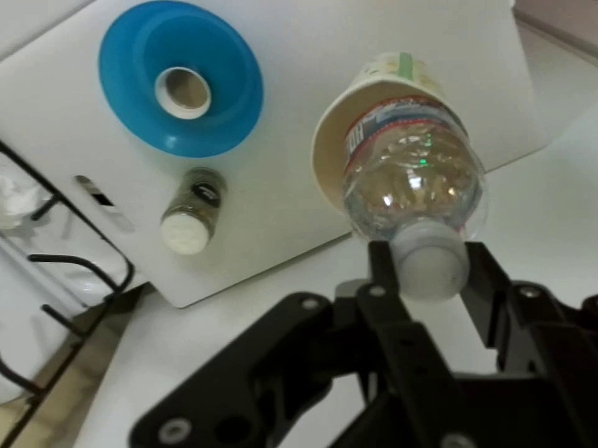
If the camera pans steadily, which direction, right or left, makes the bottle at column 414, row 178 drop out of view soonest?
(a) left
(b) right
Answer: (a)
Suppose the bottle at column 414, row 178 moved straight down the image without any sideways drift. Would it end up in the right half of the frame?
(a) yes
(b) no
Answer: (a)
Suppose a camera move to centre the small white cap at column 184, row 231 is too large. Which side of centre will the small white cap at column 184, row 231 end up on, right or left?
(a) left
(b) right
Answer: (b)
If the photo were rotated 360 degrees, which side would the blue bowl at column 167, row 35 end up on, right or left?
(a) left
(b) right
Answer: (a)
